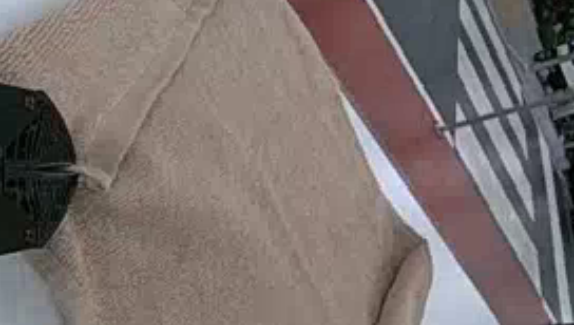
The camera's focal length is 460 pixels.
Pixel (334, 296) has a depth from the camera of 0.38 metres.
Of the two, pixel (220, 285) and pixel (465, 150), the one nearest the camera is pixel (220, 285).
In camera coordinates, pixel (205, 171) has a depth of 0.29 metres.
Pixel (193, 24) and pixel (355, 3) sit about 2.67 metres from each other.
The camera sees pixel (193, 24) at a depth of 0.31 metres.
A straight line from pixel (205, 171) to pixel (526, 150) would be 6.62 metres long.
